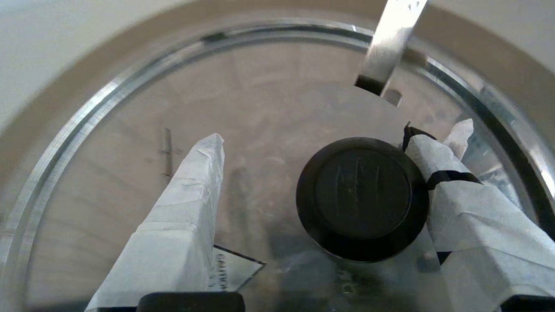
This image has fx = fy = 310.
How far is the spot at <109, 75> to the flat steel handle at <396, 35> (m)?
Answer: 0.147 meters
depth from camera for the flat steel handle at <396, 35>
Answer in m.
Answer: 0.139 meters
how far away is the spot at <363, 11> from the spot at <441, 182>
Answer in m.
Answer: 0.129 meters
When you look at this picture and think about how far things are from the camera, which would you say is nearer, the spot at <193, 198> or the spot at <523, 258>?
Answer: the spot at <523, 258>
